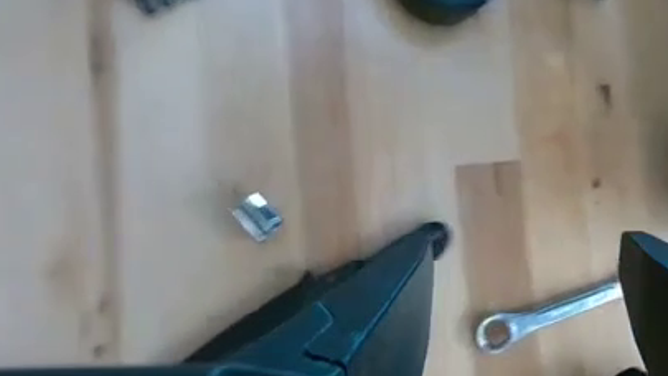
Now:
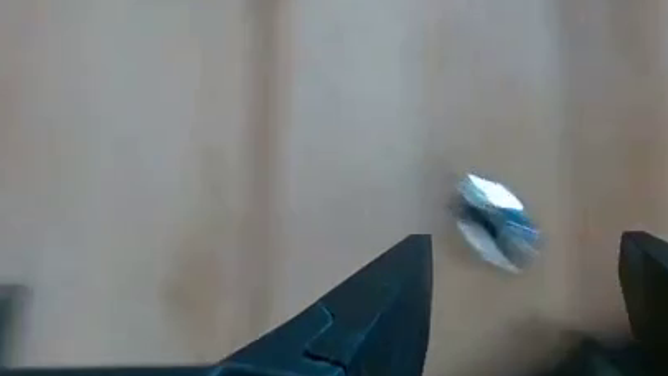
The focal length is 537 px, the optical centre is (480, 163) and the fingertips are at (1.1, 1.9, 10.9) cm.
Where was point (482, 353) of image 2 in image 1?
[252, 286]
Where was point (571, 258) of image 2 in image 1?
[300, 231]
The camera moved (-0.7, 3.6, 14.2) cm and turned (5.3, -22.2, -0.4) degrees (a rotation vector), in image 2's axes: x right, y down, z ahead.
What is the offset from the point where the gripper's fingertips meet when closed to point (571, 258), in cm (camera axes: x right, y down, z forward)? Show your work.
Same point in image 1: (300, 231)
Lens distortion: small
Without the rotation = (300, 231) rotated by (-5.3, 22.2, 0.4) degrees = (513, 278)
Shift in x = 513 - 571 = -58 px
Pixels from centre = 513 - 480 = 33 px
Depth = (focal length * move right - pixels from centre * move ahead) / shift = (537 * (-0.7) - 33 * 14.2) / (-58) = (-375.9 - 468.6) / (-58) = -844.5 / (-58) = 14.6 cm
Right of the camera = (x - centre x) * depth / focal length = (571 - 480) * 14.6 / 537 = 2.5 cm
Down from the camera = (y - centre y) * depth / focal length = (258 - 163) * 14.6 / 537 = 2.6 cm
From the fingertips = (right, down, depth) - fingertips = (2.5, 2.6, 14.6) - (1.1, 1.9, 10.9) = (1.4, 0.7, 3.7) cm
Is that point where the fingertips would close? no
